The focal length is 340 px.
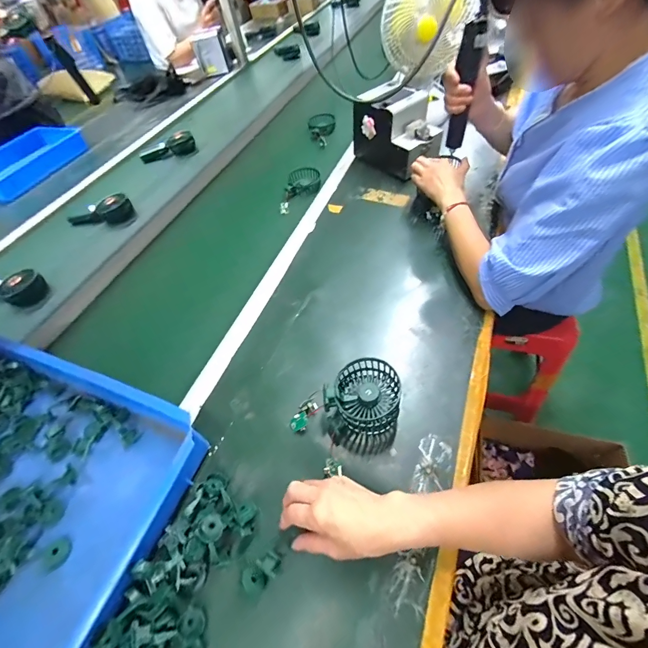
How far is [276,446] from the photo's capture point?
0.487 m

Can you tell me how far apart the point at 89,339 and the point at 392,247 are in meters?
0.641

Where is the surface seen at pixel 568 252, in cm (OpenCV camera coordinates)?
(35.1, -10.2, 48.6)

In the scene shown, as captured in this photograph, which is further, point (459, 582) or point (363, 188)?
point (363, 188)

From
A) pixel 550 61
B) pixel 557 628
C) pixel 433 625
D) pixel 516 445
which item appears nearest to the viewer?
pixel 557 628

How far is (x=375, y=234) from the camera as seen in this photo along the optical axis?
75.0cm

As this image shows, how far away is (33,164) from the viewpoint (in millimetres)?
1073

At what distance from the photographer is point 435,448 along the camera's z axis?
0.469 m

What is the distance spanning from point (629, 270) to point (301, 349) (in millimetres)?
1644

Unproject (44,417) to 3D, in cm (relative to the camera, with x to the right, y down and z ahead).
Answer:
(-44.3, 14.9, 53.7)

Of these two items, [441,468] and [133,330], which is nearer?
[441,468]

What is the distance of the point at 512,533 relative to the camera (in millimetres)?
364

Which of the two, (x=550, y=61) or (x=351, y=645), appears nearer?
(x=351, y=645)

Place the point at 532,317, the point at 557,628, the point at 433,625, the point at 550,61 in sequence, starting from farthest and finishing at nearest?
the point at 532,317
the point at 550,61
the point at 433,625
the point at 557,628

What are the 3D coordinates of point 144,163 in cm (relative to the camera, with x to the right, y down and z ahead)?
(-57.6, -51.3, 108.6)

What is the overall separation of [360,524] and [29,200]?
4.507ft

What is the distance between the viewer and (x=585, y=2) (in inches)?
15.96

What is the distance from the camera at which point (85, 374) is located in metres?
0.518

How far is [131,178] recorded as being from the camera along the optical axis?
1.042 m

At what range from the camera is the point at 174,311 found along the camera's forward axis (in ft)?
2.414

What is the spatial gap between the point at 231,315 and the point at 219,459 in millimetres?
316

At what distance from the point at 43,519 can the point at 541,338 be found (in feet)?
3.353

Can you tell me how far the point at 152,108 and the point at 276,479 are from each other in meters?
1.540
